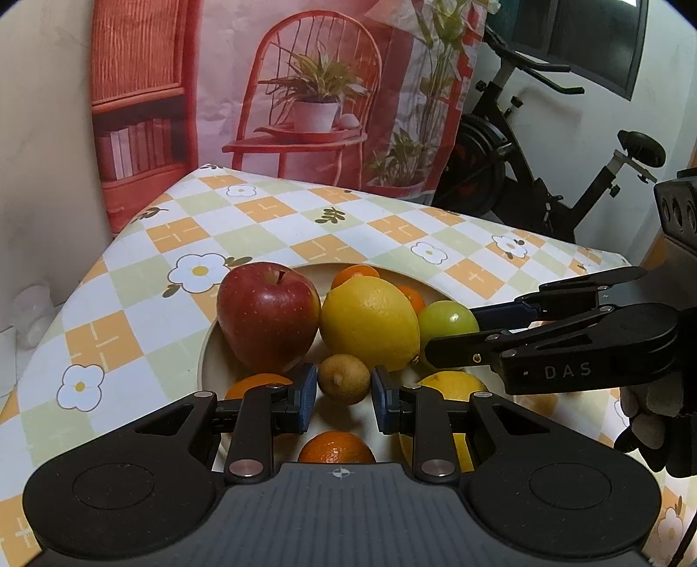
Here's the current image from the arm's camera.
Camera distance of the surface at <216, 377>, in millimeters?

167 millimeters.

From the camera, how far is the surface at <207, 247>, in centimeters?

28.6 centimeters.

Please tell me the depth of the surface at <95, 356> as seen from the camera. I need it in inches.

6.9 inches.

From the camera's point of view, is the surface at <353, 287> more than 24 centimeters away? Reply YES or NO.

NO.

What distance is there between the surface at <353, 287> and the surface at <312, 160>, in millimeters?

732 millimeters.

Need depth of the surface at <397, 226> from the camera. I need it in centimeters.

38.4 centimeters.

